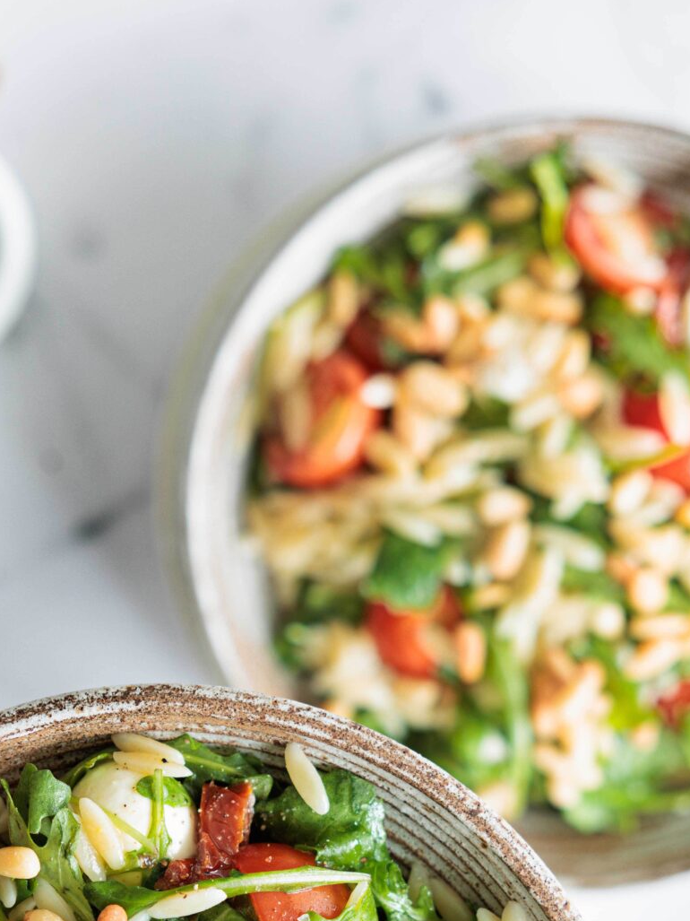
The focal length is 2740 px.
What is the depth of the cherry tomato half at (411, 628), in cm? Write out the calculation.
Edges: (364, 617), (461, 617)
Actual span ≈ 2.1 cm
Span in the image = 461 - 364 = 97 px
Depth = focal length × actual span / span in the image = 2740 × 2.1 / 97 = 59.3 cm
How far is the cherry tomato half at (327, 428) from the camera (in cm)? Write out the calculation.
Edges: (359, 359), (287, 484)
Actual span ≈ 3.1 cm
Span in the image = √((359 - 287)² + (484 - 359)²) = 144 px
Depth = focal length × actual span / span in the image = 2740 × 3.1 / 144 = 59.0 cm
